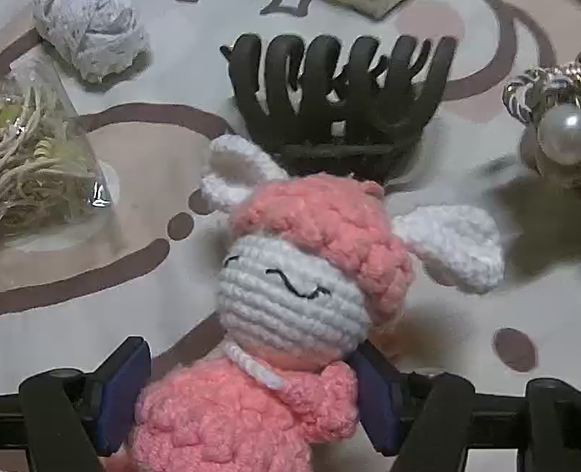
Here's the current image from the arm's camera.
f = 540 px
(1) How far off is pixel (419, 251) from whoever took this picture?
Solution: 0.145 m
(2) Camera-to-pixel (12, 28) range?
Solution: 0.284 m
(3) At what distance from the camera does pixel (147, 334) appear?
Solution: 0.199 m
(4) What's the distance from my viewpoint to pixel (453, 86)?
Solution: 0.251 m
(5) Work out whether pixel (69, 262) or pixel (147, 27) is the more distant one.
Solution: Pixel (147, 27)
